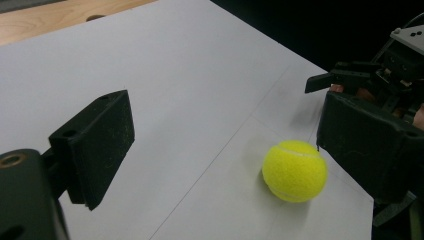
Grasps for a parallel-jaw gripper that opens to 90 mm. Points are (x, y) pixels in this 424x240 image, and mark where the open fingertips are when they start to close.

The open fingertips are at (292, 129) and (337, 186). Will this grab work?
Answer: No

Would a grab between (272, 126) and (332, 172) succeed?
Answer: No

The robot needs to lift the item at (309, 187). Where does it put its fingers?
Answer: [[265, 141], [320, 207]]

